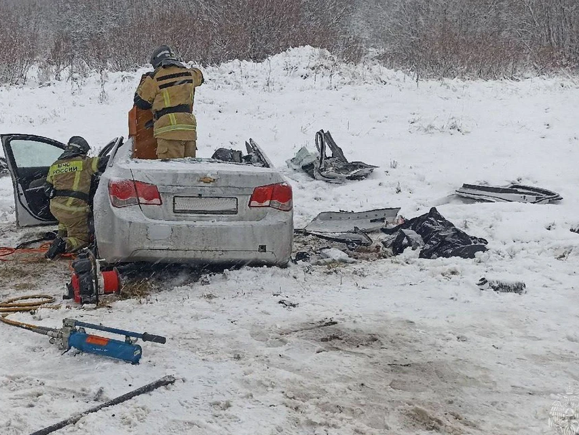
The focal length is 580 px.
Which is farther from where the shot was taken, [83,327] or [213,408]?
[83,327]

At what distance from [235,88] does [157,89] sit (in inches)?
336

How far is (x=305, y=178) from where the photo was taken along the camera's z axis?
9.52 metres

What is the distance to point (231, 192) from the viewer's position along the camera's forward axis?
4.71 m

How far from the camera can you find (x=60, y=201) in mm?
5938

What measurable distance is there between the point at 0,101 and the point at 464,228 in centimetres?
1290

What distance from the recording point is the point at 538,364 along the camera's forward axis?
3480 millimetres

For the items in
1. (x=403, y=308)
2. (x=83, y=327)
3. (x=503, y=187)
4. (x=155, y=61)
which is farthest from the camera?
(x=503, y=187)

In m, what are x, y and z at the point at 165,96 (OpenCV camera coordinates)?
(-1.38, -1.35, 6.50)

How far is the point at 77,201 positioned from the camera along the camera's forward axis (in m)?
5.93

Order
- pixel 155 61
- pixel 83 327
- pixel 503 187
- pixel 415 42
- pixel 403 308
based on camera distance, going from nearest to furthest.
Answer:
pixel 83 327, pixel 403 308, pixel 155 61, pixel 503 187, pixel 415 42

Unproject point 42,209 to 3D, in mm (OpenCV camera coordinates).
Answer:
(-2709, -93, 6362)

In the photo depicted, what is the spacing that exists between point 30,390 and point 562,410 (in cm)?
269

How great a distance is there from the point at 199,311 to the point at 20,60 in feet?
54.1

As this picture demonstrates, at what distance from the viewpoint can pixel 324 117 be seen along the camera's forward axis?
12701 millimetres

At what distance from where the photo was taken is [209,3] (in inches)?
789

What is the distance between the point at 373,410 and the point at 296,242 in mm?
3817

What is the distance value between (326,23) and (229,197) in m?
19.6

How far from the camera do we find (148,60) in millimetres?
18004

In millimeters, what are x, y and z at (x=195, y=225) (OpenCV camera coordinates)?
(-748, 62, 4644)

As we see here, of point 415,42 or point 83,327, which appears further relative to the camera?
point 415,42

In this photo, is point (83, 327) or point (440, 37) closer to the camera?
point (83, 327)

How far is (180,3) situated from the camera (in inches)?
874
